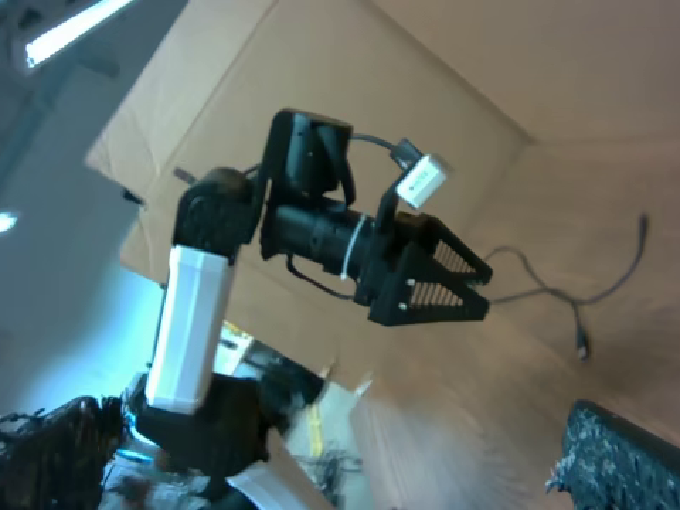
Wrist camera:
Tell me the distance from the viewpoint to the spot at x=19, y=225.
Somewhere near 321.2 centimetres.
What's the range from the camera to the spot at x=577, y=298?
Around 68.6 centimetres.
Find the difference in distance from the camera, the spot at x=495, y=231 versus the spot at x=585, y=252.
It's 28.8 centimetres deeper.
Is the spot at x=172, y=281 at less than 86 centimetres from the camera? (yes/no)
yes
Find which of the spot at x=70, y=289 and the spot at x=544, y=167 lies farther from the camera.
I think the spot at x=70, y=289.
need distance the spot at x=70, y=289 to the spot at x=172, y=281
~344.7 centimetres
